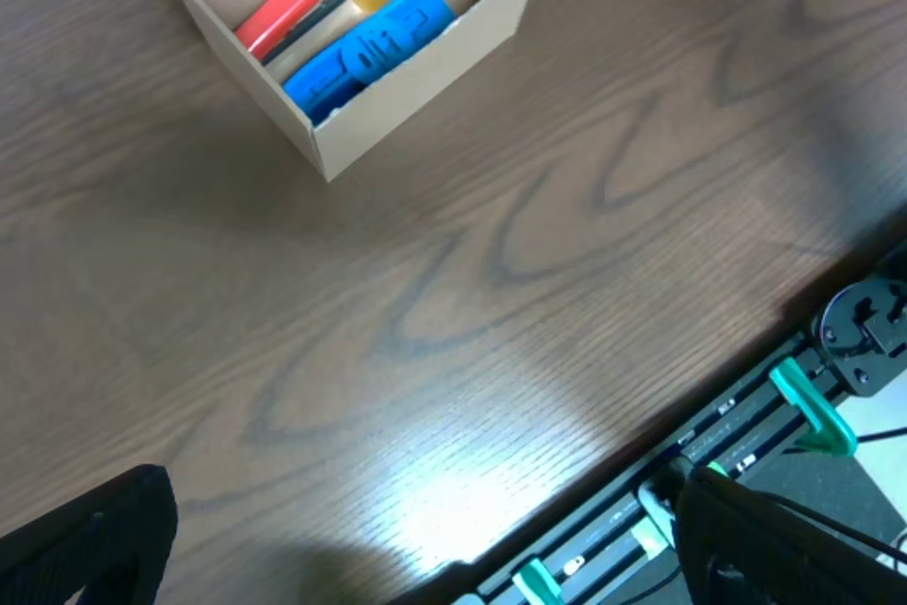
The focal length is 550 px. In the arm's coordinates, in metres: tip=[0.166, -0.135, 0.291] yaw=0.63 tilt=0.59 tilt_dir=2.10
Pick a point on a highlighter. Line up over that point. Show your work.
Highlighter: pixel (385, 41)
Going straight down, the gripper lands at: (389, 403)
Error right in the picture ~ -0.009 m
Error up in the picture ~ 0.258 m
Picture right, in the arm's axes = (cos(yaw), sin(yaw)) = (cos(0.63), sin(0.63)) = (0.808, 0.589)
Picture up, in the arm's axes = (-sin(yaw), cos(yaw)) = (-0.589, 0.808)
Move = error right * picture right + error up * picture up = -0.009 * (0.808, 0.589) + 0.258 * (-0.589, 0.808) = (-0.159, 0.203) m
Target = tip + move = (0.166, -0.135) + (-0.159, 0.203) = (0.007, 0.068) m
Distance to move = sqrt((-0.159)**2 + 0.203**2) = 0.258 m
Lined up before moving (within 0.02 m)? 0.258 >= 0.02, so no
